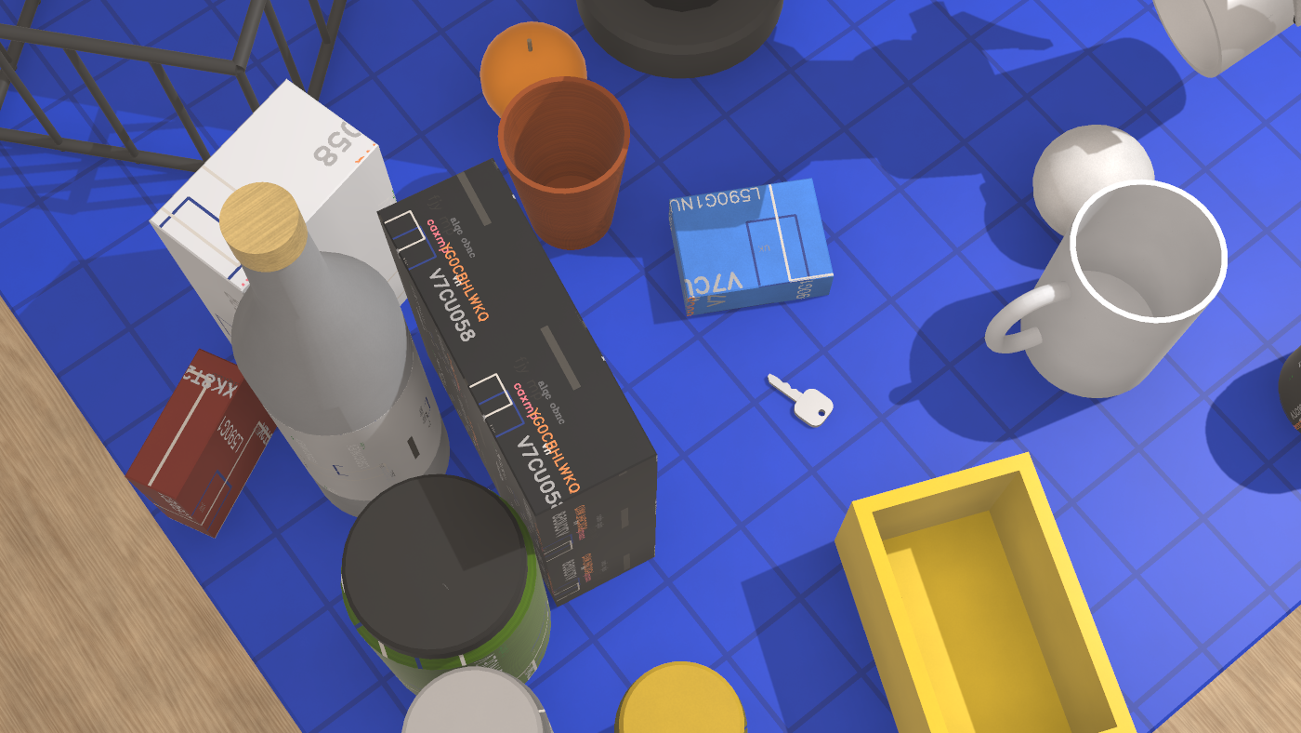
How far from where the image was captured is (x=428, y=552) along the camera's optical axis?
28.43 inches

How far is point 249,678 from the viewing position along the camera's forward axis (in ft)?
5.759

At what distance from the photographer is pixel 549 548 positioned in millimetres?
745

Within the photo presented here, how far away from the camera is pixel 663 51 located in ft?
3.097

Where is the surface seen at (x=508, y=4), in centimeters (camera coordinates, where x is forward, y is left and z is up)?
(99.2, 8.7, 22.3)

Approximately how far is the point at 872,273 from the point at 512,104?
0.230m

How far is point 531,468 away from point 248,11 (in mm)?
309

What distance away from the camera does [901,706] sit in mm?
814

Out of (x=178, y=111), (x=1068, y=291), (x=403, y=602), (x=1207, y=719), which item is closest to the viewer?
(x=403, y=602)

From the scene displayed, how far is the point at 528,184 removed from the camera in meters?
0.844

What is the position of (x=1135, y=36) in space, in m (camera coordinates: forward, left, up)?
(0.985, -0.296, 0.201)

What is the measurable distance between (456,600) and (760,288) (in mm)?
278

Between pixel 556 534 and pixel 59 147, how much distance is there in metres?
0.428

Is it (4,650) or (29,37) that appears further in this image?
(4,650)

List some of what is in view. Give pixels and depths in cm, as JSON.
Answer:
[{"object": "bottle", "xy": [329, 354], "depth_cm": 68.3}, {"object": "box", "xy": [203, 445], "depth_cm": 80.9}]

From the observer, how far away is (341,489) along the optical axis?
2.711ft

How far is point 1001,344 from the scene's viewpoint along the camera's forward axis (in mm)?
865

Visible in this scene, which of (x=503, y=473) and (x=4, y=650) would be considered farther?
(x=4, y=650)
